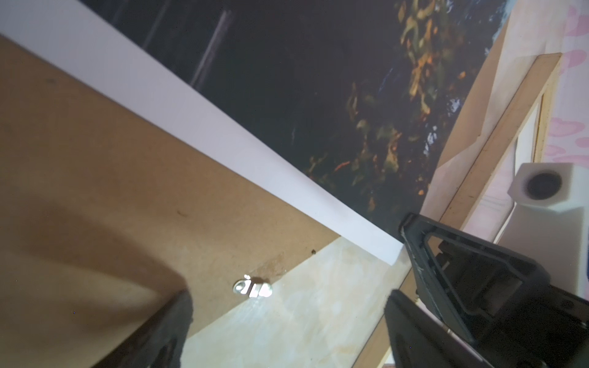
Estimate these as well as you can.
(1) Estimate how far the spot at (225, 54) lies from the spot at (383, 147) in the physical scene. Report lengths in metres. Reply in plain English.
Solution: The direct distance between the spot at (383, 147) and the spot at (225, 54) works out to 0.102 m.
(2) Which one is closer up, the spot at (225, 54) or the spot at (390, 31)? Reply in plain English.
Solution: From the camera's viewpoint, the closer of the spot at (225, 54) and the spot at (390, 31) is the spot at (225, 54).
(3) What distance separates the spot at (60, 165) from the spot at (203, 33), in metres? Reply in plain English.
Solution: Straight-line distance, the spot at (60, 165) to the spot at (203, 33): 0.057 m.
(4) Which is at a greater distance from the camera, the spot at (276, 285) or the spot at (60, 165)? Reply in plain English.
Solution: Checking the spot at (276, 285) against the spot at (60, 165), the farther from the camera turns out to be the spot at (276, 285).
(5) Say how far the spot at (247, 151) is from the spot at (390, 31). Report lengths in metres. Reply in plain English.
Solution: Measured point to point, the spot at (247, 151) and the spot at (390, 31) are 0.097 m apart.
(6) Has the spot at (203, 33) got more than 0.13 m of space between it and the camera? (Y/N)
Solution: N.
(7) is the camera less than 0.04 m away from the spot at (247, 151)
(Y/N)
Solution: N.
